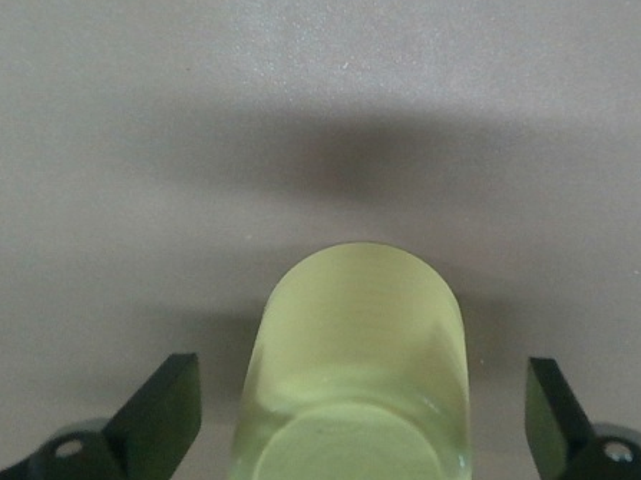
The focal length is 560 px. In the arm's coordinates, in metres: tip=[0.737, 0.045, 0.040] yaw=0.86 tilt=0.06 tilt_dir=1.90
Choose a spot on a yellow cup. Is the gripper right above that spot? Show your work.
Yellow cup: pixel (354, 414)
Going straight down, the gripper lands at: (368, 371)
Gap right in the image ~ -0.001 m
Gap up in the image ~ 0.010 m, after correcting for the viewing angle (in raw pixels, the point is below the landing spot)
Image right, in the arm's axes = (cos(yaw), sin(yaw)) = (cos(0.86), sin(0.86)) = (0.652, 0.758)
Image up, in the arm's axes = (-sin(yaw), cos(yaw)) = (-0.758, 0.652)
Move = gap right * image right + gap up * image up = -0.001 * (0.652, 0.758) + 0.010 * (-0.758, 0.652) = (-0.008, 0.006) m
New position = tip + move = (0.737, 0.045) + (-0.008, 0.006) = (0.729, 0.051) m
Distance to move = sqrt((-0.008)**2 + 0.006**2) = 0.010 m
Lined up (within 0.02 m)? 0.010 < 0.02, so yes
